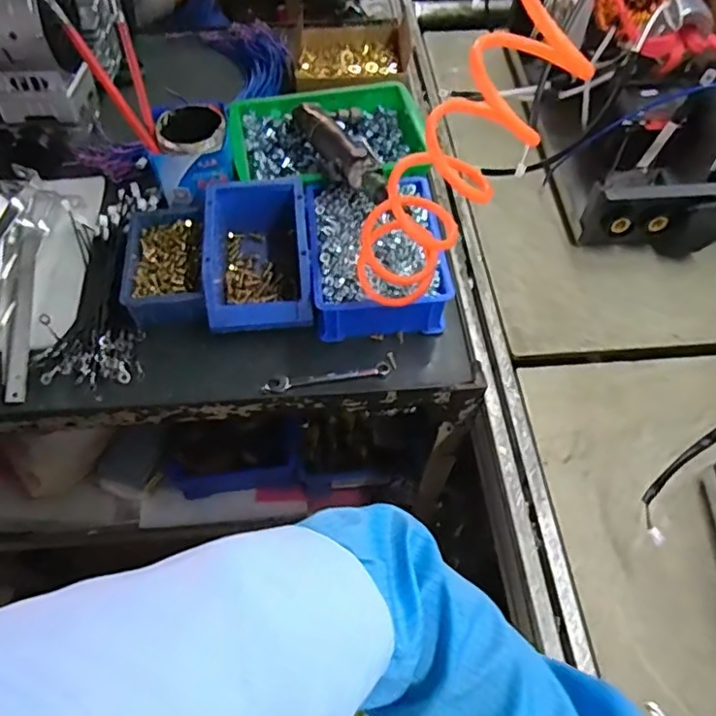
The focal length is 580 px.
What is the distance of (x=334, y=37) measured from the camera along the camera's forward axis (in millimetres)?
970

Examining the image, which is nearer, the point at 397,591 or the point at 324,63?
the point at 397,591

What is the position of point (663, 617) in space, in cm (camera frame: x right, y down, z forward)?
(27.0, 23.0, 50.9)

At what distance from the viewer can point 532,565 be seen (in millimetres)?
529

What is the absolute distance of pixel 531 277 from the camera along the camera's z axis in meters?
0.733

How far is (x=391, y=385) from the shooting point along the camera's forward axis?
2.049ft

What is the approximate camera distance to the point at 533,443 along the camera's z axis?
0.602m

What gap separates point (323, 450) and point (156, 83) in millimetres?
698

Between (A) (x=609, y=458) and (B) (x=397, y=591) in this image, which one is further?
(A) (x=609, y=458)

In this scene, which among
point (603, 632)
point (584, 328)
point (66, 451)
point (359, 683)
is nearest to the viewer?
point (359, 683)

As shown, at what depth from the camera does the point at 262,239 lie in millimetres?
748

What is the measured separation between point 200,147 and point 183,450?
487 mm

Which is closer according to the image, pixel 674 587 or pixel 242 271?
pixel 674 587

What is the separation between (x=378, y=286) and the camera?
619 millimetres

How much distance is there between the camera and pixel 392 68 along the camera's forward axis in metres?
0.944

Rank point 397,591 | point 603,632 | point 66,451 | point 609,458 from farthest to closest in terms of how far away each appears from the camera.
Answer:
point 66,451 > point 609,458 > point 603,632 > point 397,591

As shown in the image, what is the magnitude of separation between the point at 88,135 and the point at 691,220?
31.80 inches

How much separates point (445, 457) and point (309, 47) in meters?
0.687

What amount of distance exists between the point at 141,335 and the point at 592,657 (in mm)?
548

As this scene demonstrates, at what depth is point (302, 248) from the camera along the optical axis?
0.635 metres

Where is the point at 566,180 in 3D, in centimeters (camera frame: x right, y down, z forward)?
(28.6, -24.3, 81.3)

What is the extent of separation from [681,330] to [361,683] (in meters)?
0.596

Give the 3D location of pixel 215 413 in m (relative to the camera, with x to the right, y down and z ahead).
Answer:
(-0.153, 0.060, 0.618)
